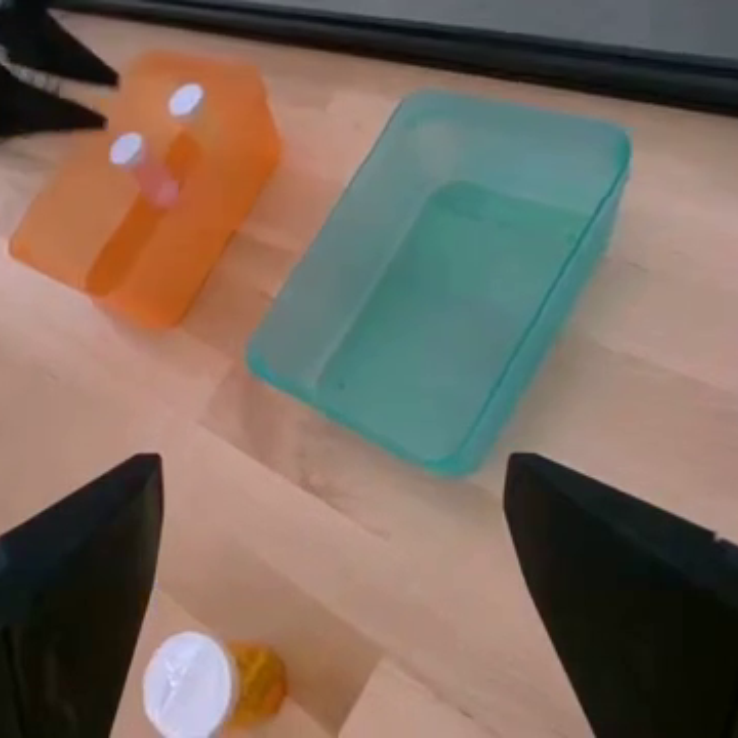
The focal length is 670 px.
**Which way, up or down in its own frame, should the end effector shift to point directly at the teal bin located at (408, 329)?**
down

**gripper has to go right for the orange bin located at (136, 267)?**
no

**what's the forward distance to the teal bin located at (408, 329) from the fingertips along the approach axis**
28.0cm

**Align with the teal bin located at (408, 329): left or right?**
right

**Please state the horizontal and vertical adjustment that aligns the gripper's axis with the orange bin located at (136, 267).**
10.7cm to the left and 3.4cm down

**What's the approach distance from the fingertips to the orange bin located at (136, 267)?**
32.1cm

